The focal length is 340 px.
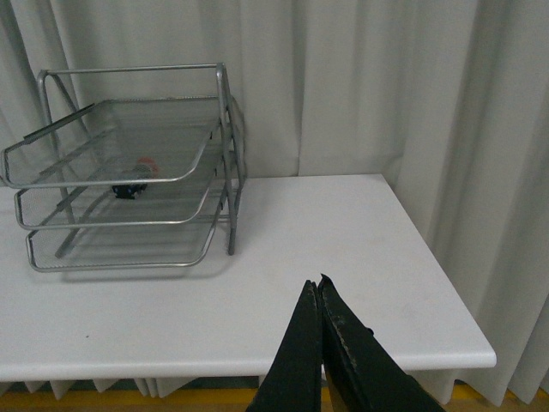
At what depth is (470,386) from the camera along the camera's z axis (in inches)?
39.10

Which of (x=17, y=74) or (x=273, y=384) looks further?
(x=17, y=74)

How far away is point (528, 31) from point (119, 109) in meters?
0.737

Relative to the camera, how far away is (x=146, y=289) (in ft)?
1.568

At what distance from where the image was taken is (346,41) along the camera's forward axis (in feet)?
2.011

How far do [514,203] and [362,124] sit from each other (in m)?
0.352

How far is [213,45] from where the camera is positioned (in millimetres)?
615

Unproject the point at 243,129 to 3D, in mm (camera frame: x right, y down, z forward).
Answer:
(-66, -169, 713)

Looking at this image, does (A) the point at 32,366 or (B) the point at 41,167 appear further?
(B) the point at 41,167

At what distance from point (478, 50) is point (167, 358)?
2.293 feet

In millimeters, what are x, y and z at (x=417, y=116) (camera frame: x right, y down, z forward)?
(275, -181, 656)

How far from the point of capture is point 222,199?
0.569 meters

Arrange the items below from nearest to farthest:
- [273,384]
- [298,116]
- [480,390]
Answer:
[273,384], [298,116], [480,390]

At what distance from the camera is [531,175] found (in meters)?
0.681

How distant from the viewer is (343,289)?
1.551 ft

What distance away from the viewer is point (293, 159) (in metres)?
0.756

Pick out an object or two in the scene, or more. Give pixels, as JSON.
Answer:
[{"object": "rack", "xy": [219, 145]}]

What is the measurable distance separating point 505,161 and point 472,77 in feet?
0.592
